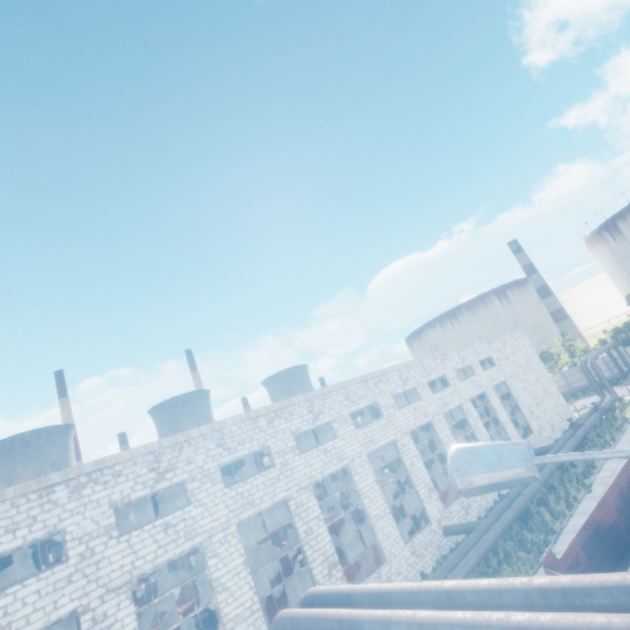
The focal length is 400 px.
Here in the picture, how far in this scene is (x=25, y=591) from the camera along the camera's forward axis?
13.5 m

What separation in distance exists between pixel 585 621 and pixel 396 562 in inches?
755

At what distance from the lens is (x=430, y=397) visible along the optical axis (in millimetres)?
30599

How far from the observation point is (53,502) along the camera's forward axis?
1488 cm

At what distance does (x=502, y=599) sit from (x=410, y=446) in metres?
20.5

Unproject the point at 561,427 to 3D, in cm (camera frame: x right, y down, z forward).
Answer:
(2471, 1136, 4084)

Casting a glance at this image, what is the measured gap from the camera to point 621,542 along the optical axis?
12771 millimetres

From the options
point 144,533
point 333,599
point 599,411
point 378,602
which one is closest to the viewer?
point 378,602

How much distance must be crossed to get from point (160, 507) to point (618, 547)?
31131 mm

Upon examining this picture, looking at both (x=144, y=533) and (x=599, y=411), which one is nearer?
(x=144, y=533)

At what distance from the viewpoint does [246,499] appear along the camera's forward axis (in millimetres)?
18975

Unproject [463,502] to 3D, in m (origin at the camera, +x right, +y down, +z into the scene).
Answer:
(9.84, 12.45, 27.39)

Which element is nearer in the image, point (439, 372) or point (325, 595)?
point (325, 595)

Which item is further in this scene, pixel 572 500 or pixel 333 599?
pixel 572 500

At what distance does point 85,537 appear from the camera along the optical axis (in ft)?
49.1

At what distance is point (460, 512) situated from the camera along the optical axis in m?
26.8

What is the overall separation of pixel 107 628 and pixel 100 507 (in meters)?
3.76

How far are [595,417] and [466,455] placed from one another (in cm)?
3973

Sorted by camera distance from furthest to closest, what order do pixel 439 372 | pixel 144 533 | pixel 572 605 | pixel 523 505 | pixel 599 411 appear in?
pixel 599 411 > pixel 439 372 > pixel 523 505 > pixel 144 533 > pixel 572 605

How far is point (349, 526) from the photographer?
37538 mm

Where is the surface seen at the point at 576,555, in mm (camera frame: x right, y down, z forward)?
(7946, 7299, 12581)

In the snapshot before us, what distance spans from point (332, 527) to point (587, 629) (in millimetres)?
34224

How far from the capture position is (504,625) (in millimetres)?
6104
